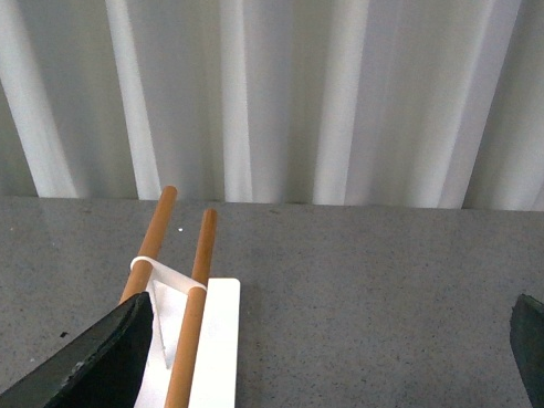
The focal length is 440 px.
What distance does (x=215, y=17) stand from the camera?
1.874 feet

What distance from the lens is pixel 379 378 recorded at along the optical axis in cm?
41.0

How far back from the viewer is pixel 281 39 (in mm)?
572

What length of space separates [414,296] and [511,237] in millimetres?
233

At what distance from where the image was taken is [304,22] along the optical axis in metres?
0.575

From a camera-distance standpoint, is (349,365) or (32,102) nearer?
(349,365)

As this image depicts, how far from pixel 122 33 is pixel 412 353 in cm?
50.6

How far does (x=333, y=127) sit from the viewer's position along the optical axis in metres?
0.630

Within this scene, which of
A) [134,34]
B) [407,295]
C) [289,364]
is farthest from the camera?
[134,34]

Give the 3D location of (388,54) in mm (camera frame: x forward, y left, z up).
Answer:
(580, -154, 196)

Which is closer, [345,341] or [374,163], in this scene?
[345,341]

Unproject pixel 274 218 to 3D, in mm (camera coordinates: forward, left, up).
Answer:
(666, -5, -22)

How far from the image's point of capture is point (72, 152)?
0.666 m

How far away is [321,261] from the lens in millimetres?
572

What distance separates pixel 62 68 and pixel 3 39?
0.071m

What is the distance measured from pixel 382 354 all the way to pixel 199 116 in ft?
1.367

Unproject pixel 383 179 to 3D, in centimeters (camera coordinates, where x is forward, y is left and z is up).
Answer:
(69.6, -17.6, 3.8)

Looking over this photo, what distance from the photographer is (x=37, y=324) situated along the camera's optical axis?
46.5 cm

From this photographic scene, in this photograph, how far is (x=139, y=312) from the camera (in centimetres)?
9.4

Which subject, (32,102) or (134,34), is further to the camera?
(32,102)

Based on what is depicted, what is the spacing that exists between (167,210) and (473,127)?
18.21 inches

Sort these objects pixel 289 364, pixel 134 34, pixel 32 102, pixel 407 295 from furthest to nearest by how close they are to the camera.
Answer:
1. pixel 32 102
2. pixel 134 34
3. pixel 407 295
4. pixel 289 364

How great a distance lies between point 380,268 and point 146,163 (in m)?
0.370
